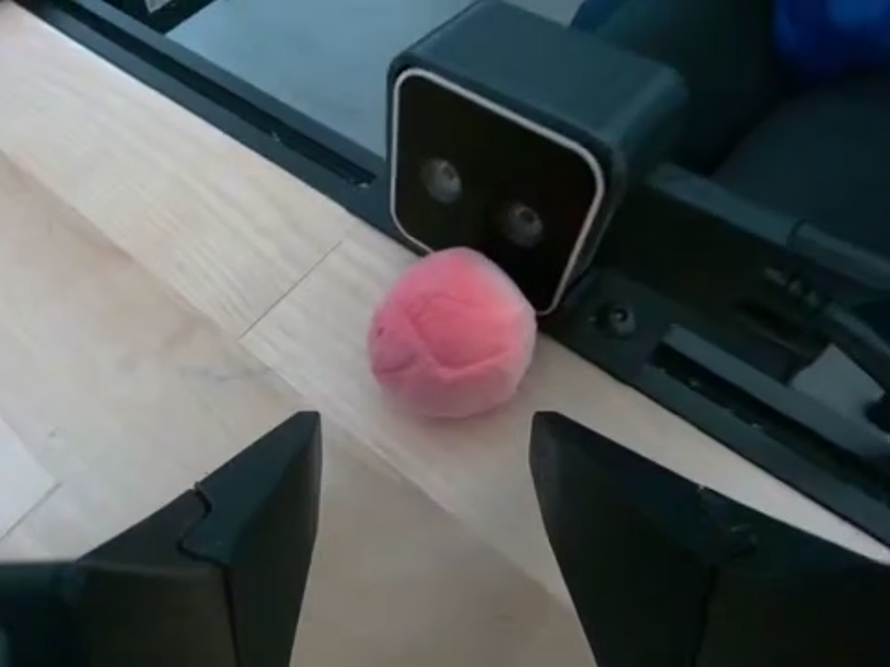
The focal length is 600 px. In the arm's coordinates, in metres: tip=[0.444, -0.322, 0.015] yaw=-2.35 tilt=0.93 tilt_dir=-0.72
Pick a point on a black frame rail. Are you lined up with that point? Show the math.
Black frame rail: at (742, 371)
Going straight down, the gripper lands at: (432, 466)
Offset right in the image ≈ 0.065 m
Offset up in the image ≈ 0.018 m
Image right, in the arm's axes = (cos(yaw), sin(yaw)) = (cos(-2.35), sin(-2.35)) = (-0.703, -0.711)
Image up, in the arm's axes = (-sin(yaw), cos(yaw)) = (0.711, -0.703)
Move = offset right × image right + offset up × image up = 0.065 × (-0.703, -0.711) + 0.018 × (0.711, -0.703) = (-0.033, -0.059) m
Target = tip + move = (0.444, -0.322) + (-0.033, -0.059) = (0.411, -0.381) m
Length of the move = √((-0.033)² + (-0.059)²) = 0.068 m
Lined up (within 0.02 m)? 0.068 ≥ 0.02, so no
